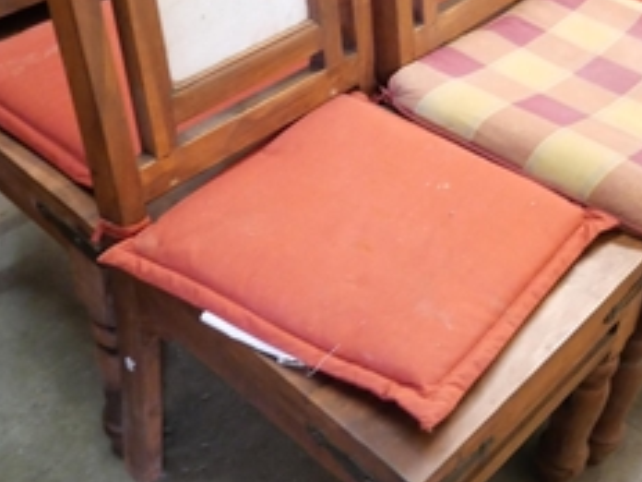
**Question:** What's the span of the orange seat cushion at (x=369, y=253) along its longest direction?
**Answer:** 0.46 meters.

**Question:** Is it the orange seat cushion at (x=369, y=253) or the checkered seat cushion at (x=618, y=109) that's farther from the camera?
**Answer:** The checkered seat cushion.

